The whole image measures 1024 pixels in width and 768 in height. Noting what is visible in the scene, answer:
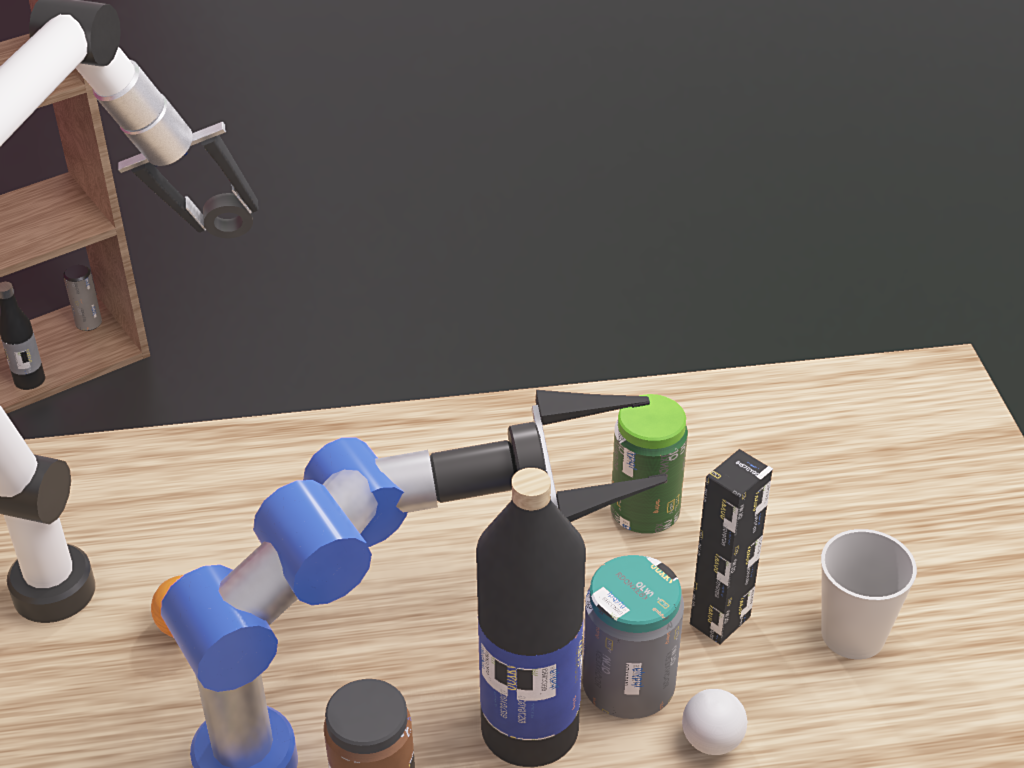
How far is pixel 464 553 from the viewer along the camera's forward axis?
155.9 centimetres

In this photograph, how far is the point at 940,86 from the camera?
388.7cm

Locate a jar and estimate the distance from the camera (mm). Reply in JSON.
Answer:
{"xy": [368, 727], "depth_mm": 1222}

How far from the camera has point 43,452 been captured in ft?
5.478

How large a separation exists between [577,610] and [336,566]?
0.198 metres

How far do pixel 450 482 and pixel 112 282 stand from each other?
188.8cm

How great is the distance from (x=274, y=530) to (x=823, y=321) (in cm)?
215.5

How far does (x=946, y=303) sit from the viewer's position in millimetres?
3248

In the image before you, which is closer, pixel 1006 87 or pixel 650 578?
pixel 650 578

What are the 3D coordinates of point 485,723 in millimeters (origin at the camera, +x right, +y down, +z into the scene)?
(-23, 297, 1370)

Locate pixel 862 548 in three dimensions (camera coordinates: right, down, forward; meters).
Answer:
(0.326, 0.153, 1.455)

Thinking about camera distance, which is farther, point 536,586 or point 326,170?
point 326,170

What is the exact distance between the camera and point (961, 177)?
141.34 inches

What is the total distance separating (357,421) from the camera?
1704 millimetres

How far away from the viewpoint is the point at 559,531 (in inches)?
47.91

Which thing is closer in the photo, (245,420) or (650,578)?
(650,578)

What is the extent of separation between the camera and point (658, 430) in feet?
4.907

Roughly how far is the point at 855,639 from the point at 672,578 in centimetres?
20.3
